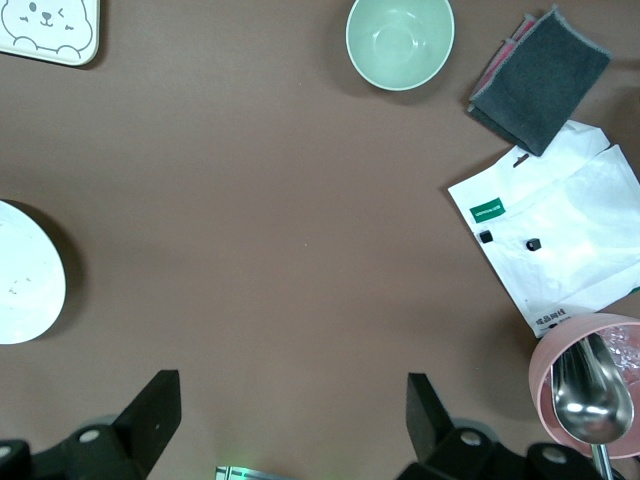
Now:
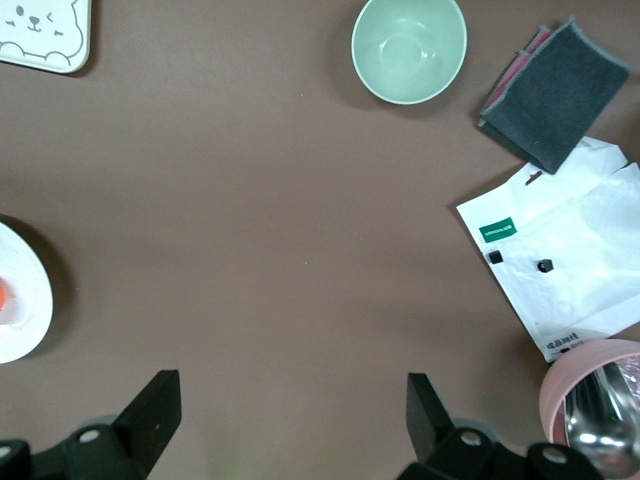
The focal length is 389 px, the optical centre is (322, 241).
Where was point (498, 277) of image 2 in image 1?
[489, 256]
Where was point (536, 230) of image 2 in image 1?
[524, 210]
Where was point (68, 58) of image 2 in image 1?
[78, 51]
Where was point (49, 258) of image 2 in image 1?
[63, 244]
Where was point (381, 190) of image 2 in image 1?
[376, 174]
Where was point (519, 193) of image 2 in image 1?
[507, 175]
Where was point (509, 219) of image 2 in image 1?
[498, 199]
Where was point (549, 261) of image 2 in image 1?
[537, 240]
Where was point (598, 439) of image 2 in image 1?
[584, 408]
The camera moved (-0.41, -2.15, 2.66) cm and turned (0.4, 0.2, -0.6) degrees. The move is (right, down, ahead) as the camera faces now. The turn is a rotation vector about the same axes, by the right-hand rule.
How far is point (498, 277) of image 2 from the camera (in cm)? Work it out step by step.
Same point in image 1: (489, 256)
Lens distortion: small
Without the rotation = (489, 256) rotated by (-0.4, -0.2, 0.6) degrees = (487, 260)
Shift in y = 260 − 277 = -17 px
Pixels from centre = 260 − 241 = 19 px
Depth = (focal length × move down − pixels from centre × move ahead) / shift = (389 × (-2.15) − 19 × 2.66) / (-17) = (-836.35 − 50.54) / (-17) = -886.89 / (-17) = 52.2 cm
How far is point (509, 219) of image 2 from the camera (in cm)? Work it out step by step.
Same point in image 1: (498, 199)
Lens distortion: small
Without the rotation = (498, 199) rotated by (-0.4, -0.2, 0.6) degrees = (497, 204)
Shift in y = 204 − 219 = -15 px
Pixels from centre = 204 − 241 = -37 px
Depth = (focal length × move down − pixels from centre × move ahead) / shift = (389 × (-2.15) − (-37) × 2.66) / (-15) = (-836.35 − (-98.42)) / (-15) = -737.93 / (-15) = 49.2 cm
